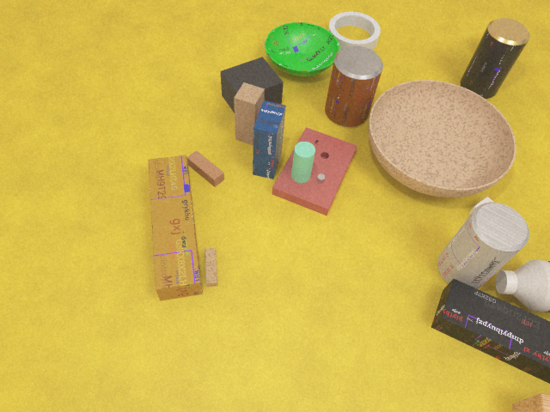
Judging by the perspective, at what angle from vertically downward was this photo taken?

33 degrees

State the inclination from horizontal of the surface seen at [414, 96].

62 degrees

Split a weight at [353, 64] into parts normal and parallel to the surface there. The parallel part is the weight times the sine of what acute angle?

0 degrees

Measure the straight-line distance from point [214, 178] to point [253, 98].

12.8 cm

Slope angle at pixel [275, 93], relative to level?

90 degrees

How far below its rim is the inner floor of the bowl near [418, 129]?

5.5 cm

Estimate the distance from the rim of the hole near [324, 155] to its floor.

1.2 cm

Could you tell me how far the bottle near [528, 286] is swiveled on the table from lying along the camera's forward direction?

89 degrees

